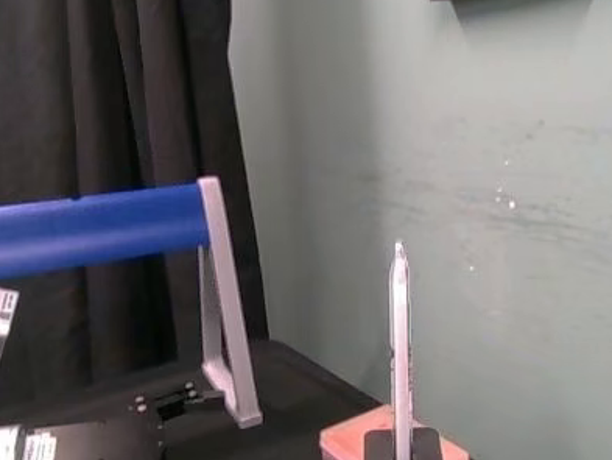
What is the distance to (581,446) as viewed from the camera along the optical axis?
81.0cm

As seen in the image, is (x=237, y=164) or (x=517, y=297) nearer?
(x=517, y=297)

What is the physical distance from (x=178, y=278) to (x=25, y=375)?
0.408m

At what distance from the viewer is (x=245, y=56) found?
4.867ft

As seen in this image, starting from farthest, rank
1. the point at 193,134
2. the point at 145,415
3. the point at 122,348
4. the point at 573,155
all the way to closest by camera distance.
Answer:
the point at 122,348 > the point at 193,134 > the point at 573,155 > the point at 145,415

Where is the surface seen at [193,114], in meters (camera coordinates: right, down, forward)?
(-0.182, -0.189, 1.026)

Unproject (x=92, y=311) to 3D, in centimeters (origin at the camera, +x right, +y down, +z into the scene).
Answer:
(-39.9, 15.3, 119.7)

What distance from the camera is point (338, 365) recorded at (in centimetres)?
138.1

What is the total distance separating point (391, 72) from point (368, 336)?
52.9 cm

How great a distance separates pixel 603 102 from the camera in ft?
2.254

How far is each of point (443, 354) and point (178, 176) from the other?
1.761 feet

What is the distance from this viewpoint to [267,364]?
869 mm

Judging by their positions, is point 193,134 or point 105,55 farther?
point 105,55

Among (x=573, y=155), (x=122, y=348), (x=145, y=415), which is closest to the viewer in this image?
(x=145, y=415)

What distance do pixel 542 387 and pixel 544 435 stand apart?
77 millimetres

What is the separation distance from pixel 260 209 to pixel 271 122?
244mm

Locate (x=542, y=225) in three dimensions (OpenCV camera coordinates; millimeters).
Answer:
(318, -6, 799)

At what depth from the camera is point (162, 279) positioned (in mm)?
1254

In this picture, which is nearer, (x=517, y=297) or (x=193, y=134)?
(x=517, y=297)

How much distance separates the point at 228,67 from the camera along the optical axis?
3.416 feet

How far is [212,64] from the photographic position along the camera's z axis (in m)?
1.021

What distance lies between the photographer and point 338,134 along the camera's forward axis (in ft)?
3.925

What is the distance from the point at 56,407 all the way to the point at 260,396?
0.848 feet
